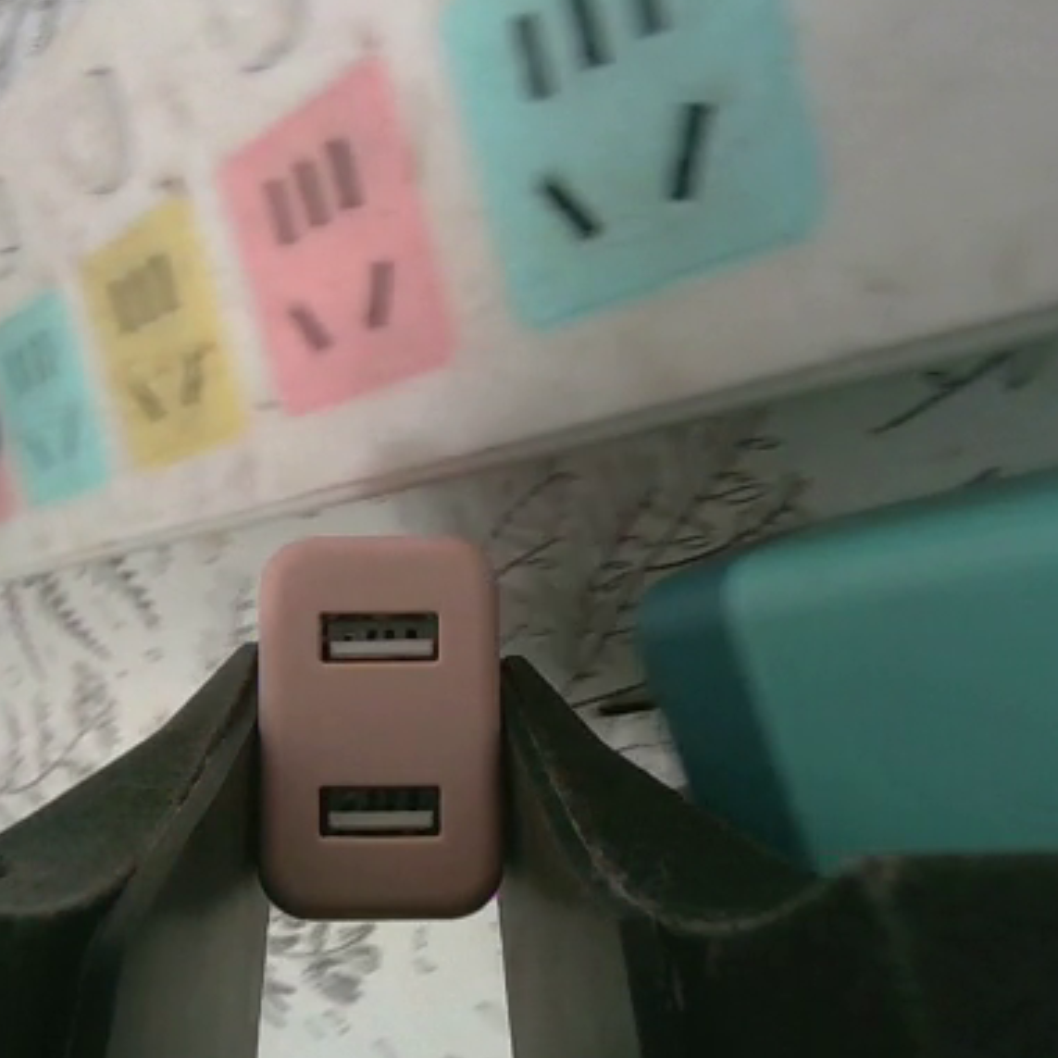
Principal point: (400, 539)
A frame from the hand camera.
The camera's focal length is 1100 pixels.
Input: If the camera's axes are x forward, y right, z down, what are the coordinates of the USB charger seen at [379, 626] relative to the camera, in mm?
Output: (115, -2, 9)
